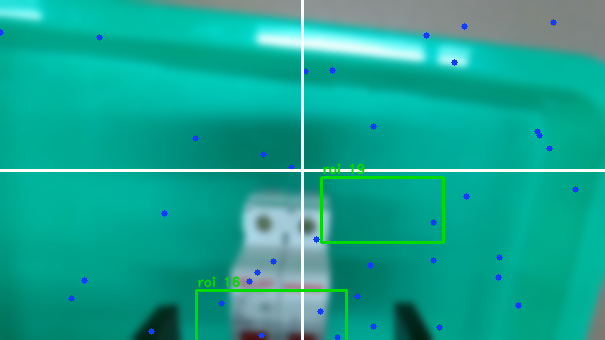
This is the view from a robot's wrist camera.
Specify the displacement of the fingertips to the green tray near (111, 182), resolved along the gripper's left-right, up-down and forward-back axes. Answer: Left: 0.093 metres, then up: 0.050 metres, then forward: 0.042 metres.
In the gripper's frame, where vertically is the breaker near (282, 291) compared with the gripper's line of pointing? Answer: Up: 0.017 metres.
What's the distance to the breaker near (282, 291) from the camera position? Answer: 0.144 metres.
